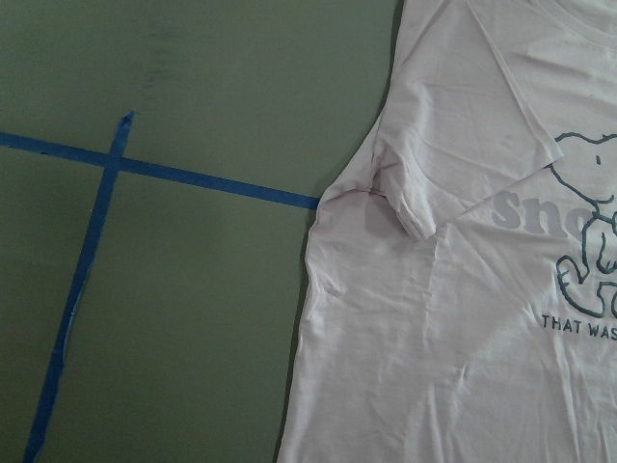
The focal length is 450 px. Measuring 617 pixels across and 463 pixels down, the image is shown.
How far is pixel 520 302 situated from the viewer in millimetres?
361

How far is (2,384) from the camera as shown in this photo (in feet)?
0.954

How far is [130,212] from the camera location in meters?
0.326

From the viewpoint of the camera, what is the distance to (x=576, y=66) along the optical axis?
1.378ft

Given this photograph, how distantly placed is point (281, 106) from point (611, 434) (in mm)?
372

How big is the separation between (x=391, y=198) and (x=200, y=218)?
147 millimetres

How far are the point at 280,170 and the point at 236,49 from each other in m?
0.107

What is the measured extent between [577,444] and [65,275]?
403 millimetres

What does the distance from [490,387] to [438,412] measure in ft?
0.154

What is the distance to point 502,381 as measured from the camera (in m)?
0.346

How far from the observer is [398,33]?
39.4 centimetres

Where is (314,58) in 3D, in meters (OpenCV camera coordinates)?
(0.005, -0.147, 0.376)

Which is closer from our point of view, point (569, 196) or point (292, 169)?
point (292, 169)

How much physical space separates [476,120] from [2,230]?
0.379 m

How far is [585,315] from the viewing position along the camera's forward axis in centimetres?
37.0

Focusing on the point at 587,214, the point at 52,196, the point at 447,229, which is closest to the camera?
the point at 52,196

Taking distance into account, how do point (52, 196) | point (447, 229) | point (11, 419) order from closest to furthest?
point (11, 419) → point (52, 196) → point (447, 229)

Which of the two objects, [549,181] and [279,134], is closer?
[279,134]

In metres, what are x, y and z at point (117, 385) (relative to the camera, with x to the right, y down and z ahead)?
(-0.129, 0.102, 0.302)

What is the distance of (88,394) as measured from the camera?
29.8 cm

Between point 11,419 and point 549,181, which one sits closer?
point 11,419

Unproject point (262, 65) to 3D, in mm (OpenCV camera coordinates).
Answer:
(-38, -138, 366)

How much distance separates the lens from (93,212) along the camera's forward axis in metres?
0.322
